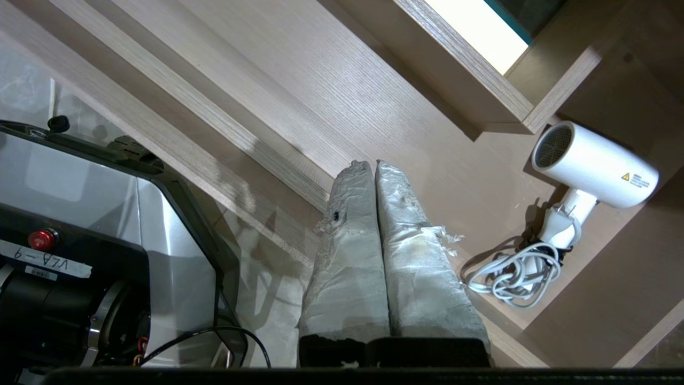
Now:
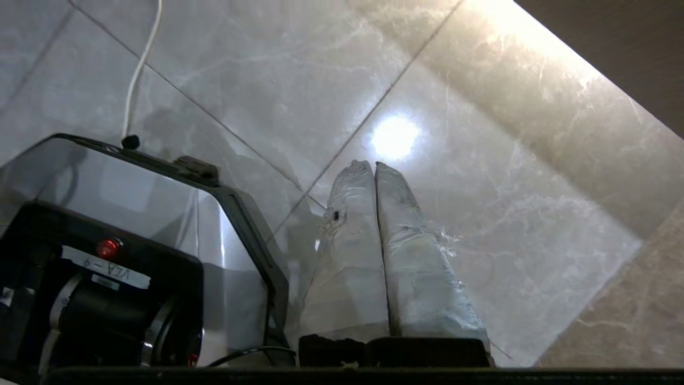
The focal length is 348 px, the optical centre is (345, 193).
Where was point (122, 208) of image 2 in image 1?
[53, 198]
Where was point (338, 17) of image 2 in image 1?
out of view
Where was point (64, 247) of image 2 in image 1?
out of view
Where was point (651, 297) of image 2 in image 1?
hidden
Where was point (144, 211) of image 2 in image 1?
[79, 200]
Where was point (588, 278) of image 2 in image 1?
hidden
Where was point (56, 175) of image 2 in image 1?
out of view
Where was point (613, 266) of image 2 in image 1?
hidden
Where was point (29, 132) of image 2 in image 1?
out of view
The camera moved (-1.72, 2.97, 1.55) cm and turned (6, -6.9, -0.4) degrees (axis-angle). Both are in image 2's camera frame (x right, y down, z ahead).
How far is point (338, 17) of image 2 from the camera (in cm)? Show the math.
Same point in image 1: out of view, so can't triangulate
Depth ≈ 63.8 cm
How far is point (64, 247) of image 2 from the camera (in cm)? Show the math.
Same point in image 1: out of view, so can't triangulate
Depth ≈ 45.4 cm
